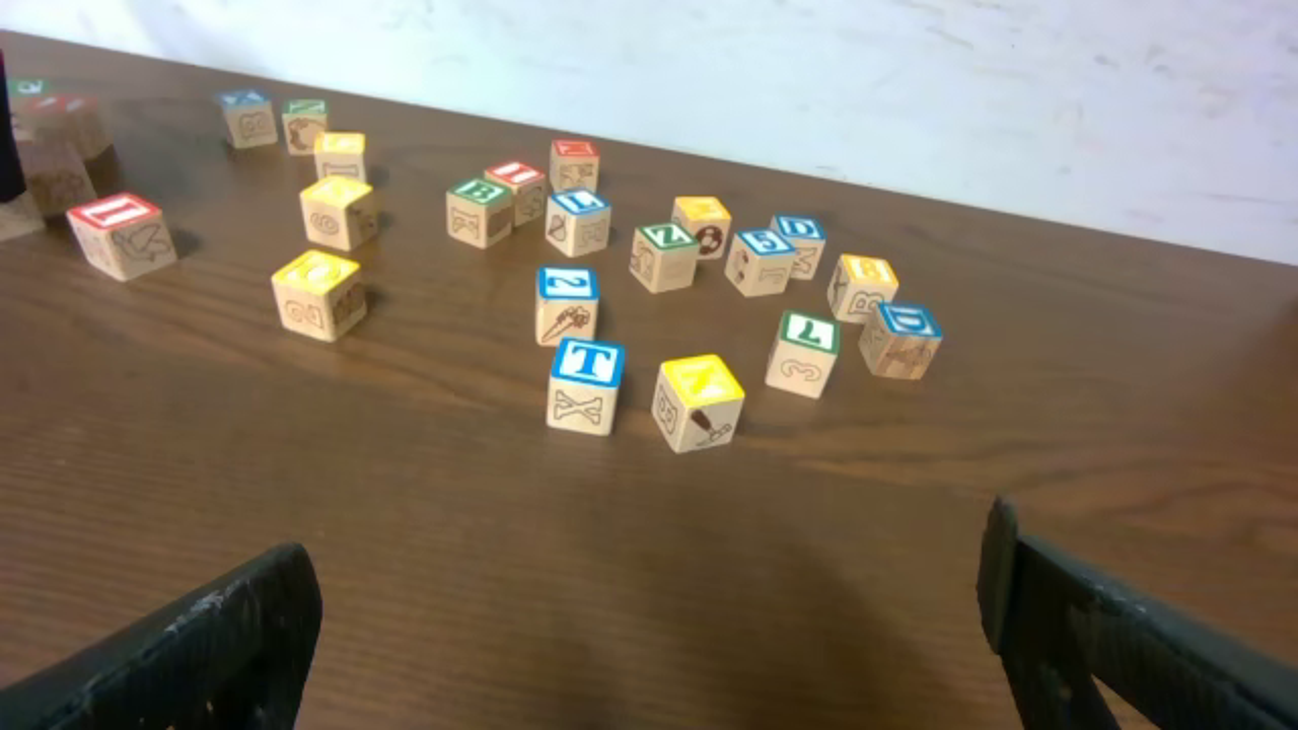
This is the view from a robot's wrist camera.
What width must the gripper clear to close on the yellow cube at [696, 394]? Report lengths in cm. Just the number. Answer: 4.0
